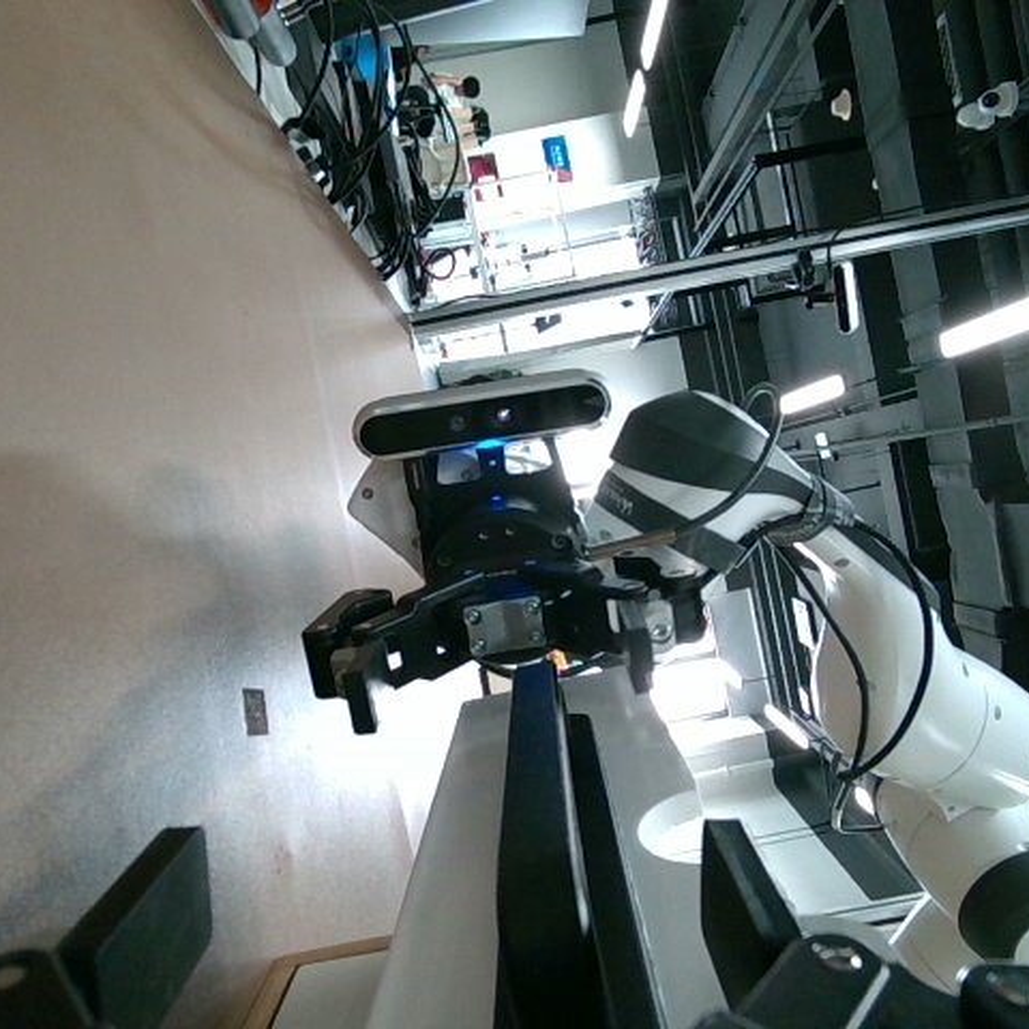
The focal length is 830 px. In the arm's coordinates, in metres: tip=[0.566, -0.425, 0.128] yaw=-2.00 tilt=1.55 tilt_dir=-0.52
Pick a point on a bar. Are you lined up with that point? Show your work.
Bar: pixel (541, 858)
Spot straight below the gripper: (460, 837)
Error right in the image ≈ 0.001 m
Error up in the image ≈ -0.011 m
Image right, in the arm's axes = (cos(yaw), sin(yaw)) = (cos(-2.00), sin(-2.00)) = (-0.416, -0.909)
Image up, in the arm's axes = (-sin(yaw), cos(yaw)) = (0.909, -0.416)
Move = error right · image right + error up · image up = 0.001 · (-0.416, -0.909) + (-0.011) · (0.909, -0.416) = (-0.010, 0.004) m
New position = tip + move = (0.566, -0.425) + (-0.010, 0.004) = (0.556, -0.421) m
Distance to move = √((-0.010)² + 0.004²) = 0.011 m
Lined up (within 0.02 m)? 0.011 < 0.02, so yes
